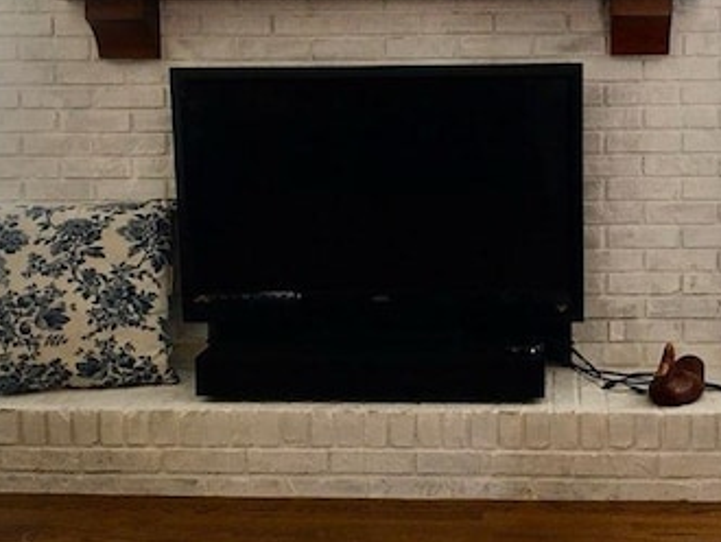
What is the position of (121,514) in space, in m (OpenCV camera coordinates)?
(-0.61, 0.62, 3.05)

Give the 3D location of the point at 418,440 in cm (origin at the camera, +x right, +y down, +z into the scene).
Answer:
(16, 45, 306)

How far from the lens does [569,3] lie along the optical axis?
10.6ft

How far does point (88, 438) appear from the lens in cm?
320

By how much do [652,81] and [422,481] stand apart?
1.32 m

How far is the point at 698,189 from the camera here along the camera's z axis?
3237 millimetres

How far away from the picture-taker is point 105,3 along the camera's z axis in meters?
3.28

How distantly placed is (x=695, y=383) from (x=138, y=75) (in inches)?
73.5

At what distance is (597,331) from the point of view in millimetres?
3340

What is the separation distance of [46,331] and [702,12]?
2088 millimetres

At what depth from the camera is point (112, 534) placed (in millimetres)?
2908

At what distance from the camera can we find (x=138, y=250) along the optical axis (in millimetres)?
3338

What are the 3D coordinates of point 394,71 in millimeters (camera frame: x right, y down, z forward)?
(96, -568, 3172)

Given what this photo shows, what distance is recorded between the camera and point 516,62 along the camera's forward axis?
128 inches

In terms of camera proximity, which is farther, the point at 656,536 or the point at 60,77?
the point at 60,77

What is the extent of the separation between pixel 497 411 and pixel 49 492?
124 centimetres

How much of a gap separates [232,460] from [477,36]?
54.7 inches

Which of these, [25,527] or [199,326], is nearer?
[25,527]

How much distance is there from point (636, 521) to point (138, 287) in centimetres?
153

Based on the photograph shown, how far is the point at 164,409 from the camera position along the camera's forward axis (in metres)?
3.17
